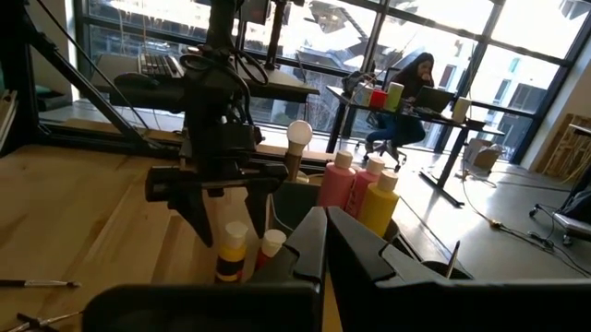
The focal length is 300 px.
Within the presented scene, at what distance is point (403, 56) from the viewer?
139.76 inches

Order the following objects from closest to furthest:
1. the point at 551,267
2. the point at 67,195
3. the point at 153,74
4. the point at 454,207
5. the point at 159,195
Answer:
the point at 159,195 → the point at 67,195 → the point at 153,74 → the point at 551,267 → the point at 454,207

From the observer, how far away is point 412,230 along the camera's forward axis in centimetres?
232.6

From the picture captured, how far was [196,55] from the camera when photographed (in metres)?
0.378

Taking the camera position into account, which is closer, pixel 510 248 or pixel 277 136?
pixel 510 248

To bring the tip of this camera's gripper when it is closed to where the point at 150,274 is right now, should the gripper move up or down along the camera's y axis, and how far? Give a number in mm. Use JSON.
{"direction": "down", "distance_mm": 123}

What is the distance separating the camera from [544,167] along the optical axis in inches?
179.04

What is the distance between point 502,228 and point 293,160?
9.131 feet

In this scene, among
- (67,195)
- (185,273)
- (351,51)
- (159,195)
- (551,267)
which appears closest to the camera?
(159,195)

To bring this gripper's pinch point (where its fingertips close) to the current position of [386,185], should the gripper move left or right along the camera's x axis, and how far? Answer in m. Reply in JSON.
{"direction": "right", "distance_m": 0.115}

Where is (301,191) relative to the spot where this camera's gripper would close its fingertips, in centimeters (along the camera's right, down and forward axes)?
(-1.1, 2.9, 44.4)

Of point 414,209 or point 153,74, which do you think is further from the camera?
point 414,209

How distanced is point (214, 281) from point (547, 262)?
2882mm

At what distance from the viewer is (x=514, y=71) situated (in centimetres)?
404.6

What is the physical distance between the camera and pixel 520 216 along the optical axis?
3049mm

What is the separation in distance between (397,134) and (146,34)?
2670 millimetres

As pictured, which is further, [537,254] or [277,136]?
[277,136]

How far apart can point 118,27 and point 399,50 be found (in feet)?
9.918

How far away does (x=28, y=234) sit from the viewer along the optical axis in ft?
1.314

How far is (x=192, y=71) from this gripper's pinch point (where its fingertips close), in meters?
0.321

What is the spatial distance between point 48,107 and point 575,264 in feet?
15.682

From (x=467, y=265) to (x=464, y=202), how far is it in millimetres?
1170

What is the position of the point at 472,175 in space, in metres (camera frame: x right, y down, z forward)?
(2.210, 0.128, 3.847)

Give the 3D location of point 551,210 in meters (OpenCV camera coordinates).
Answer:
(2.610, 0.470, 3.085)

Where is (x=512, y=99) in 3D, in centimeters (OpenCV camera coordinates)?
(301.4, -95.7, 424.0)

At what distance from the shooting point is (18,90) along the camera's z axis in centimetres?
57.0

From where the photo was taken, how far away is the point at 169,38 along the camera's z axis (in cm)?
298.5
